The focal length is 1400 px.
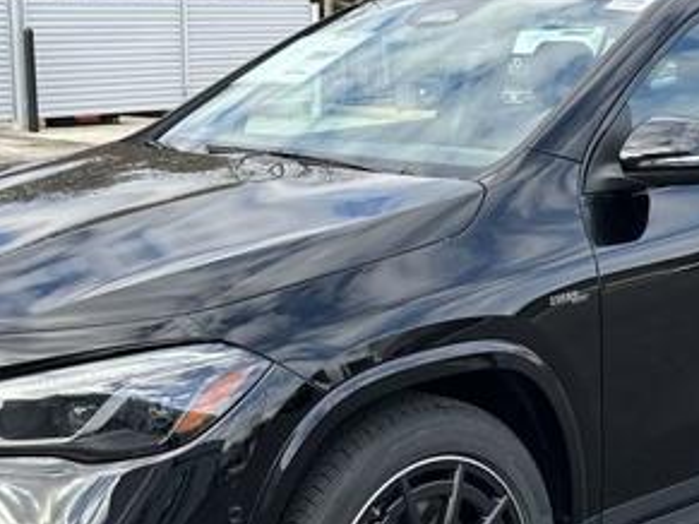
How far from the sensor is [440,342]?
9.28 ft

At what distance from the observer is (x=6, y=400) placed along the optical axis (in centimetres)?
255

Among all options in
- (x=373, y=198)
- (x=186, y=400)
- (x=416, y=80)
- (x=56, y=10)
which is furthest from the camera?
(x=56, y=10)

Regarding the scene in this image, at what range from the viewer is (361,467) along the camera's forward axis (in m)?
2.73

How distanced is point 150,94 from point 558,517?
19393mm

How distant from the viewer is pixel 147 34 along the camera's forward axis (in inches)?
863

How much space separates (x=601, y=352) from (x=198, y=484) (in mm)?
1060

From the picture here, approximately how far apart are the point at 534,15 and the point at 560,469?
1.31 m

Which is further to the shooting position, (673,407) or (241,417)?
(673,407)

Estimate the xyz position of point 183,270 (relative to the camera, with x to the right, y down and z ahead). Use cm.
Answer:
(-32, 2, 274)

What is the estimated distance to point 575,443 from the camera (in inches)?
123

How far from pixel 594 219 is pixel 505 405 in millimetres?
472

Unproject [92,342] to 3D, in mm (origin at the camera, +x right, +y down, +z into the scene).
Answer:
(-465, 146, 2567)

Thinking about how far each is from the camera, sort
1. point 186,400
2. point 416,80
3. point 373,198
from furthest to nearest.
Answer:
1. point 416,80
2. point 373,198
3. point 186,400

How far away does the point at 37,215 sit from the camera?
3.23 metres

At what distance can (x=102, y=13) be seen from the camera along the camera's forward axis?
21.2 meters

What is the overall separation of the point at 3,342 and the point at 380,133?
1.36 meters

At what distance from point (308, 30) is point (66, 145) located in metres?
13.7

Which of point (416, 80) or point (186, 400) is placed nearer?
point (186, 400)

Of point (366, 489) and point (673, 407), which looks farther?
point (673, 407)

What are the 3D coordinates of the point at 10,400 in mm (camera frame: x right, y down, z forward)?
(-605, 247, 2543)

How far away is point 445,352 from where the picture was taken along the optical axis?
2.83 m

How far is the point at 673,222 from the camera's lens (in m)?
3.32
